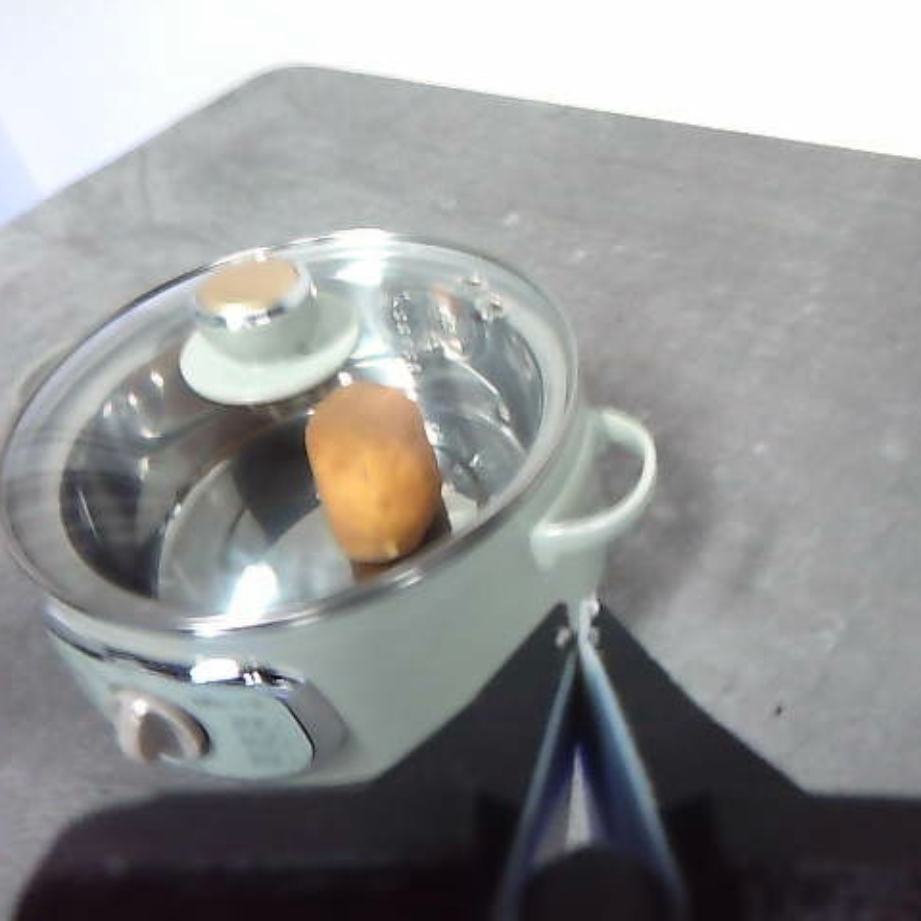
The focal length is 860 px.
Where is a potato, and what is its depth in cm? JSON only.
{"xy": [369, 451], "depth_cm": 37.8}
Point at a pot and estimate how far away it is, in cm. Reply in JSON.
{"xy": [212, 618], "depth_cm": 29.3}
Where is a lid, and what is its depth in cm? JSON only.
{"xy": [162, 507], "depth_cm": 42.3}
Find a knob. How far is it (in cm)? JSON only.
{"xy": [156, 730], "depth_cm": 31.3}
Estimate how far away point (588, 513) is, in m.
0.357
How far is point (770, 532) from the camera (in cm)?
46.9
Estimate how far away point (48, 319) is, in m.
0.668
